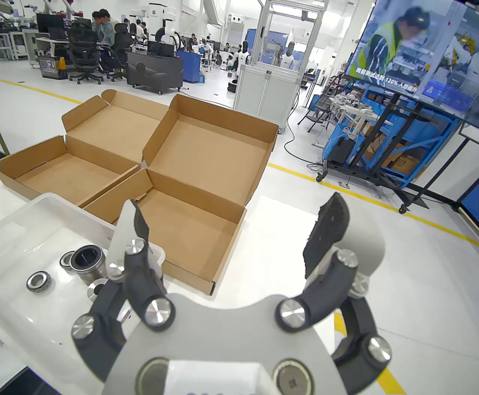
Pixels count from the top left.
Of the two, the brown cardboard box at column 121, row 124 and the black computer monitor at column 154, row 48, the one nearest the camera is the brown cardboard box.
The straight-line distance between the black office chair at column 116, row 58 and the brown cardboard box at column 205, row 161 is 390.8 cm.
